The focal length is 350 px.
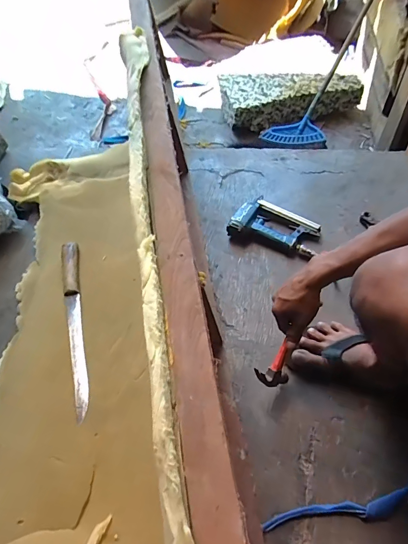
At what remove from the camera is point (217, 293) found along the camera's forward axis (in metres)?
0.804

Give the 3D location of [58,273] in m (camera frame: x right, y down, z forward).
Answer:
(-0.339, 0.006, 0.874)

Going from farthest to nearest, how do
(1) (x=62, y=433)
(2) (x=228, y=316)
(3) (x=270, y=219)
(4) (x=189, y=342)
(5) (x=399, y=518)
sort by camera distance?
(3) (x=270, y=219) > (2) (x=228, y=316) > (1) (x=62, y=433) > (5) (x=399, y=518) > (4) (x=189, y=342)

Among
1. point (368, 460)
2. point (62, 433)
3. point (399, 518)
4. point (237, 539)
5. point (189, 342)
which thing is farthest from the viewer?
point (62, 433)

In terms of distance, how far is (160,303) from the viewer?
43.1 centimetres

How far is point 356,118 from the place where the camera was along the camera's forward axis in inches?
50.46

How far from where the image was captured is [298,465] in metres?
0.594

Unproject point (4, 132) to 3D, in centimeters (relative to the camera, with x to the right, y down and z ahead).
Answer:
(-75.0, -52.8, 145.3)

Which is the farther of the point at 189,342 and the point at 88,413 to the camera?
the point at 88,413

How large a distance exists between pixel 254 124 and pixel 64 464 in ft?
3.764

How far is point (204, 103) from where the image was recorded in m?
1.476

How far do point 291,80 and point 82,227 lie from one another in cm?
88.6

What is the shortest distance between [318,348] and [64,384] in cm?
51.7

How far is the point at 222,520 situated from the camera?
1.007ft

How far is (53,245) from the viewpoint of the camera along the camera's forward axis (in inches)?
35.81

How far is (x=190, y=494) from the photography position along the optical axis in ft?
1.064

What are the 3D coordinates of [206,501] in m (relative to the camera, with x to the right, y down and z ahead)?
(0.004, 0.213, 0.318)

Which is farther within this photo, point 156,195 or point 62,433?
point 62,433

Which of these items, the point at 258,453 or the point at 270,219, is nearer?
the point at 258,453

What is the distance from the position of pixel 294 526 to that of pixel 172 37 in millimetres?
1894

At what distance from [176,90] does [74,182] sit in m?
0.742

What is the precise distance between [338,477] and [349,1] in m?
1.829

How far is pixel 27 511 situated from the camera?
0.588 m
